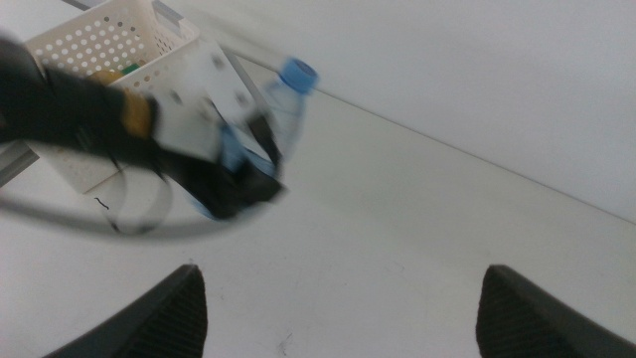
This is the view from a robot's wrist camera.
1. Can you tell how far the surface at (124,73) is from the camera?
Around 0.754 meters
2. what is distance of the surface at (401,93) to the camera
Around 0.656 meters
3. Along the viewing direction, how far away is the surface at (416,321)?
Around 0.510 meters
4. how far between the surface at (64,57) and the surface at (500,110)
Around 0.620 meters
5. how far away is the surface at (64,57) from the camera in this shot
Around 0.665 meters
